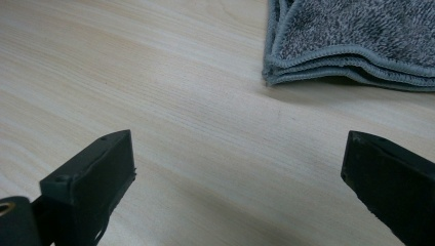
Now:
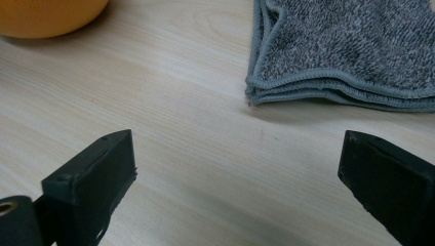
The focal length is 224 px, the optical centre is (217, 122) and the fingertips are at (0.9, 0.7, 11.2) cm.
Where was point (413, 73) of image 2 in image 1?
out of view
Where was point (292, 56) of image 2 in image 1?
[311, 36]
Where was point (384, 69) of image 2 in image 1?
[407, 45]
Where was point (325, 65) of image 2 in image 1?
[347, 41]
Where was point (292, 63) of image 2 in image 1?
[312, 41]
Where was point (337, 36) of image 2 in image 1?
[358, 12]
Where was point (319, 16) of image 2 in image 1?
out of view
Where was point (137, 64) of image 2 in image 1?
[151, 46]
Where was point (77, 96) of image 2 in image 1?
[91, 79]
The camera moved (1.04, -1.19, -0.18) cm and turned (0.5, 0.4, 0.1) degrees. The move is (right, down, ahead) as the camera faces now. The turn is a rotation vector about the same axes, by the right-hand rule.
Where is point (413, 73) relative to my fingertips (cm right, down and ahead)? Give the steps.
In image 1: out of view, so can't triangulate
Estimated depth ~ 14.0 cm
Right of the camera ~ 12.4 cm
Down from the camera ~ -3.1 cm
Offset = (right, down, depth) - fingertips = (12.4, -3.1, 14.0) - (0.9, 0.7, 11.2) = (11.5, -3.8, 2.8) cm
Would the fingertips close on that exact spot? no
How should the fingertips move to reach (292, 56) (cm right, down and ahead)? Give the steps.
In image 1: (311, 36)
Lens distortion: small
Without the rotation = (311, 36) rotated by (-0.5, -0.4, -0.1) degrees = (309, 38)
Parallax in y = 38 - 56 = -18 px
Pixels from centre = 38 - 122 = -84 px
Depth = (focal length * move down - pixels from centre * move ahead) / parallax = (224 * (-1.19) - (-84) * (-0.18)) / (-18) = (-266.56 - 15.12) / (-18) = -281.68 / (-18) = 15.6 cm
Right of the camera = (x - centre x) * depth / focal length = (292 - 217) * 15.6 / 224 = 5.2 cm
Down from the camera = (y - centre y) * depth / focal length = (56 - 122) * 15.6 / 224 = -4.6 cm
Offset = (right, down, depth) - fingertips = (5.2, -4.6, 15.6) - (0.9, 0.7, 11.2) = (4.3, -5.3, 4.4) cm
Would the fingertips close on that exact spot? no
